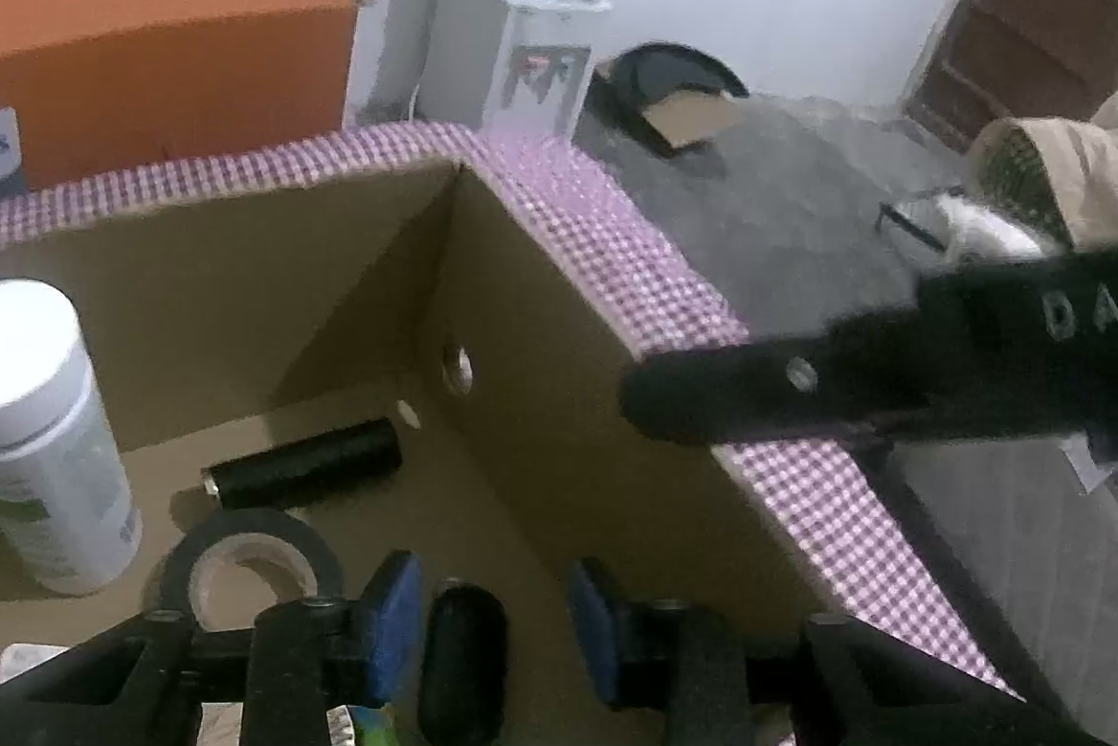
Prompt: how far apart the open cardboard box located at column 573, row 348 and the white bottle located at column 28, row 443
In m, please. Reply in plain English.
Response: Straight-line distance, the open cardboard box located at column 573, row 348 to the white bottle located at column 28, row 443: 0.161 m.

Prompt: Please tell me the depth of the black tape roll located at column 253, row 573 as seen from the camera. In m, please. Use a full sentence.
Response: The camera's distance to the black tape roll located at column 253, row 573 comes out to 0.237 m.

Prompt: Tell me how wide the black cylinder located at column 305, row 464 is. In m, please. Use a full sentence.
Response: The black cylinder located at column 305, row 464 is roughly 0.024 m across.

Prompt: Estimate how far from the lens the open cardboard box located at column 573, row 348 is. In m, please. Use a full sentence.
Response: The open cardboard box located at column 573, row 348 appears at a camera distance of 0.219 m.

Prompt: Tell which is farther away: the black cylinder located at column 305, row 464 or the white bottle located at column 28, row 443. Use a full sentence.
Response: Of the black cylinder located at column 305, row 464 and the white bottle located at column 28, row 443, the one sitting further away is the black cylinder.

